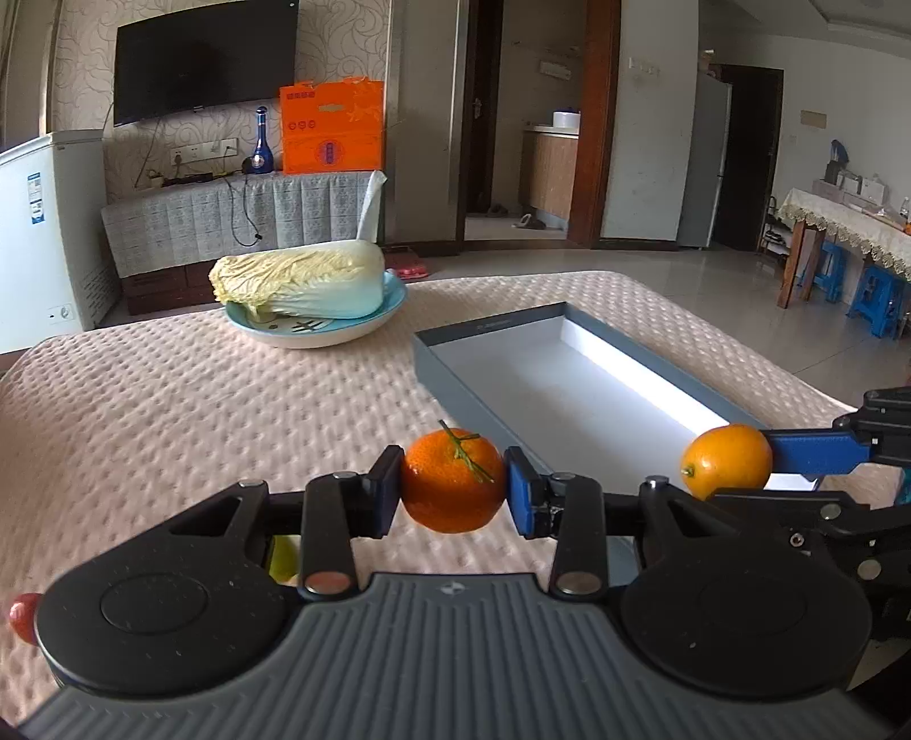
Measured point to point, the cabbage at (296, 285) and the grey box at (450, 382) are 0.212 m apart.
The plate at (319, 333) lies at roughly 0.383 m from the camera.
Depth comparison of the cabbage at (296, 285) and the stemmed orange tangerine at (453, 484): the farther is the cabbage.
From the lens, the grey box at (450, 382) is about 0.305 m away.
